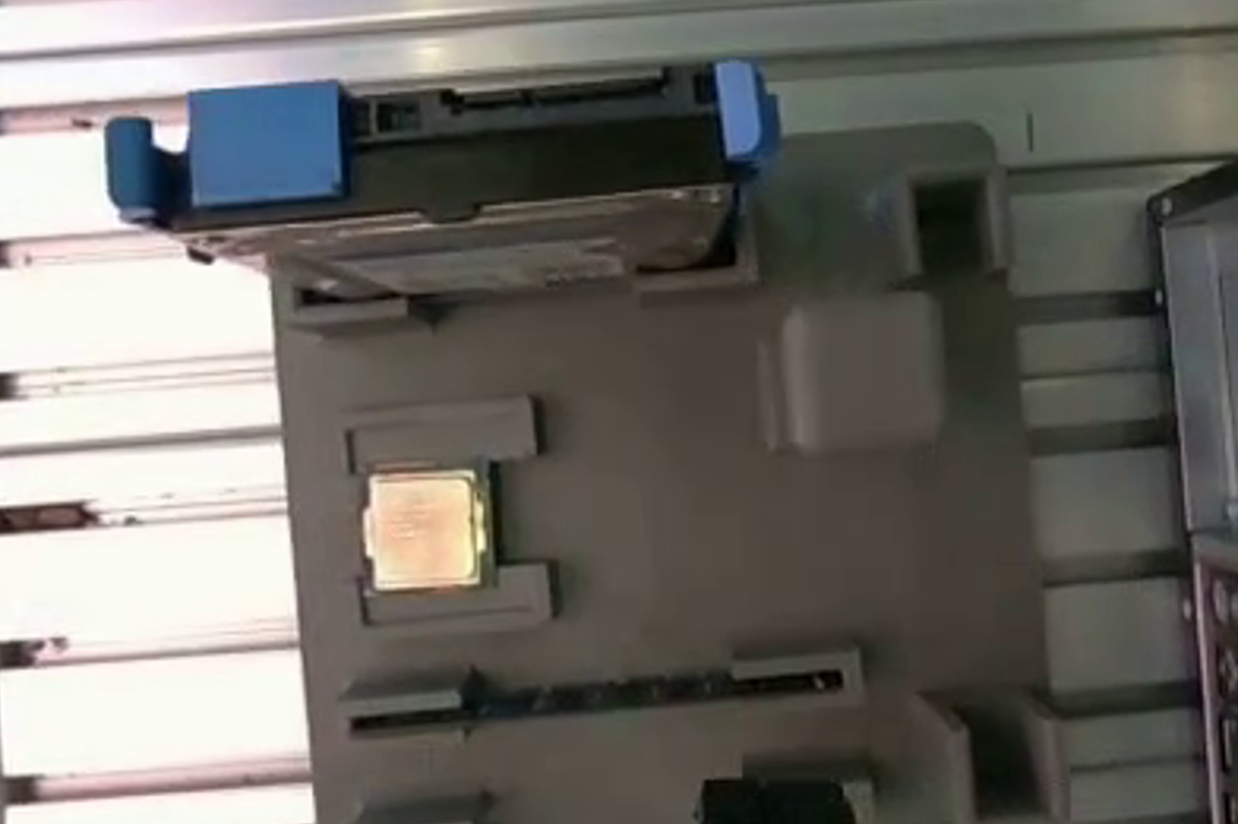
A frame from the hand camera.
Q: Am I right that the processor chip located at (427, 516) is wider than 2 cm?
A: yes
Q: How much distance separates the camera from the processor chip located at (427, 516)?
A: approx. 0.353 m
